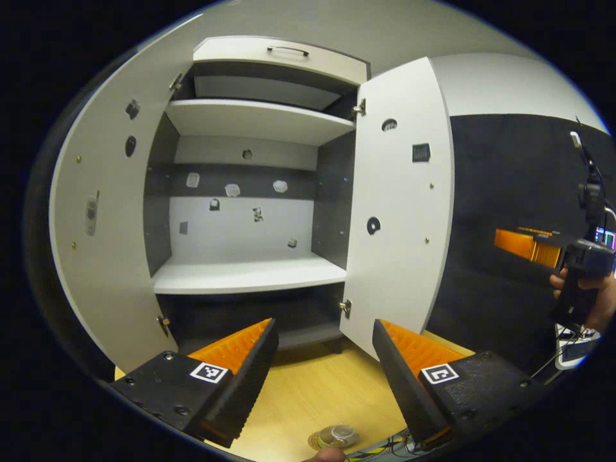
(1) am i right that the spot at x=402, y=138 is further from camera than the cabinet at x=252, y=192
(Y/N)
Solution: N
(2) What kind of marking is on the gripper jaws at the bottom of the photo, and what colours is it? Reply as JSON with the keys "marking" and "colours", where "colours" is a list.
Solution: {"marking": "square fiducial tag", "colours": ["black", "white"]}
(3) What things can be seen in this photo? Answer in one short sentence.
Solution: An open cabinet with shelves, orange and black gripper fingers, a hand holding another gripper device, and some cables on the floor.
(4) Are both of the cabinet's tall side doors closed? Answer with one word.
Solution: No
